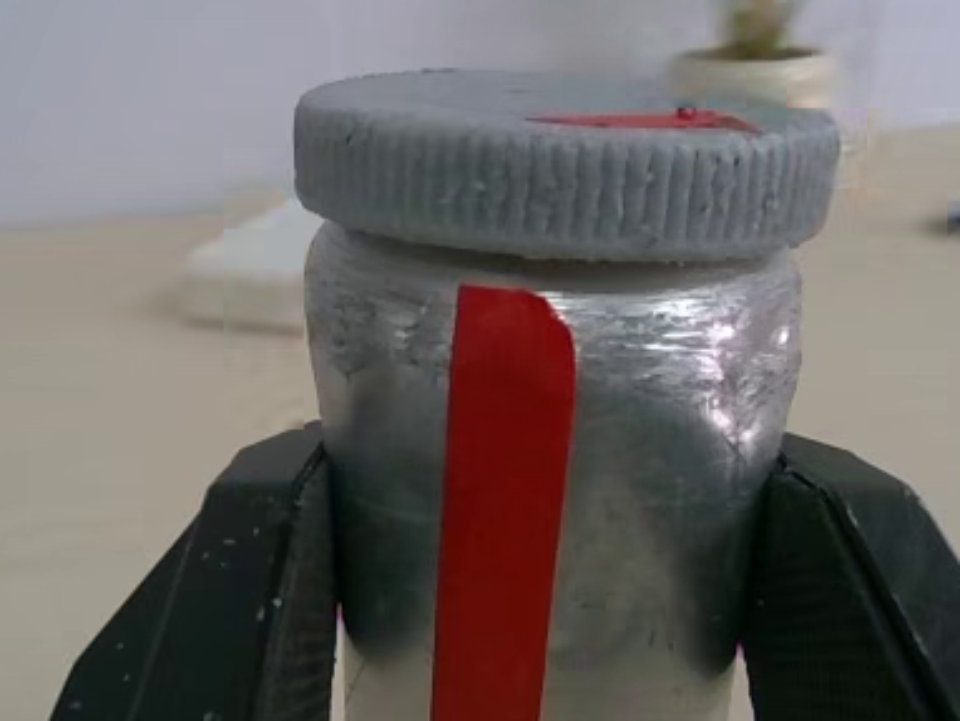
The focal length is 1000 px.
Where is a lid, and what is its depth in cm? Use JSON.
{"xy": [566, 162], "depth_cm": 6.6}
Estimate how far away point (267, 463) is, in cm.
8.4
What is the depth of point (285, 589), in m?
0.069
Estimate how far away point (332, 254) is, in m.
0.079
